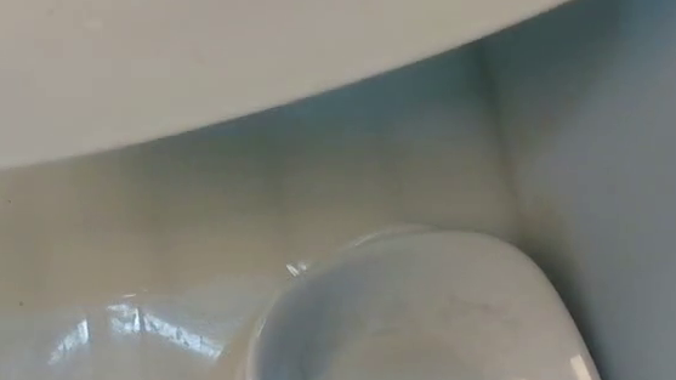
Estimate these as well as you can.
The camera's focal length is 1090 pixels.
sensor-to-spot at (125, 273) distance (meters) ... 0.39
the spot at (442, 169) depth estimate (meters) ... 0.45
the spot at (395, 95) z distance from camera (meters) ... 0.45
